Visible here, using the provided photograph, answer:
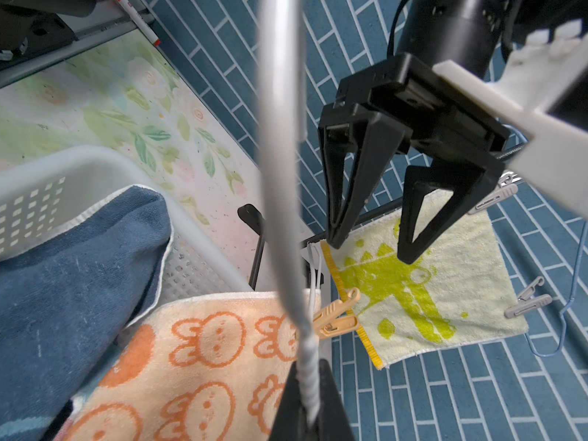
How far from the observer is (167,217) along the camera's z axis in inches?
10.04

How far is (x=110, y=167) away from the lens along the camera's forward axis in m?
0.237

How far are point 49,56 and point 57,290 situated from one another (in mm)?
288

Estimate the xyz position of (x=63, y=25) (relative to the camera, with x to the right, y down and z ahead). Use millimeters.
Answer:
(-298, -235, 342)

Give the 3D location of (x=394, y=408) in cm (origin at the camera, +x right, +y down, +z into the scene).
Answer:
(22.0, 38.5, 52.2)

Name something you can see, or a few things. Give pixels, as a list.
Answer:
- white wire hanger (279, 153)

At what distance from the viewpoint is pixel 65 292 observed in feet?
0.676

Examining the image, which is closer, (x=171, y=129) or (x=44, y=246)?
(x=44, y=246)

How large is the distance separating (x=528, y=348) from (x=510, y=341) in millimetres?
27

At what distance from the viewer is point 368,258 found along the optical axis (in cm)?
39.4

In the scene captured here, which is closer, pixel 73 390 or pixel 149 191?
pixel 73 390

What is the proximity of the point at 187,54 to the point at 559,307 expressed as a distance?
903 millimetres

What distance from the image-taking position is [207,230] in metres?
0.442

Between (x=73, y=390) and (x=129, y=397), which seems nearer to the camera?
(x=129, y=397)

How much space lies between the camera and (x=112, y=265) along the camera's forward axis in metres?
0.212

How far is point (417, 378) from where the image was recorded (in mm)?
529

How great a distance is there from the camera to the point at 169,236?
0.261 meters

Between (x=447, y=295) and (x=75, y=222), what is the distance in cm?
47.4
